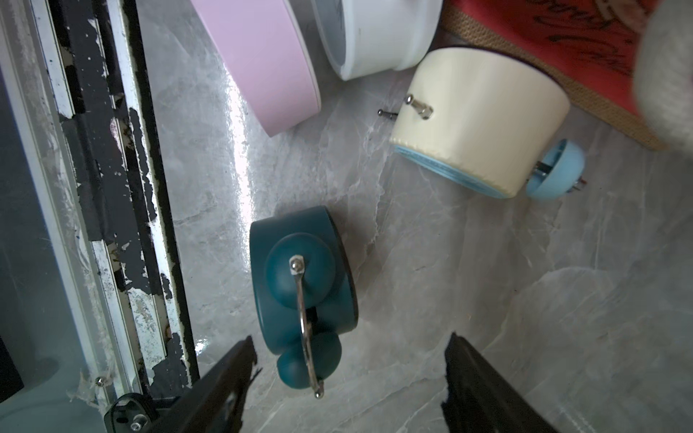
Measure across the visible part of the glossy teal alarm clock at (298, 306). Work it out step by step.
Actual size ~ 5.4 cm
Edge pixels: (258, 315), (355, 294)
Size in the image = sqrt((355 - 258)**2 + (315 - 294)**2) = 99 px
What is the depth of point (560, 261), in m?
0.222
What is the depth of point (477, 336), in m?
0.237
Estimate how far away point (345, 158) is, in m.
0.195
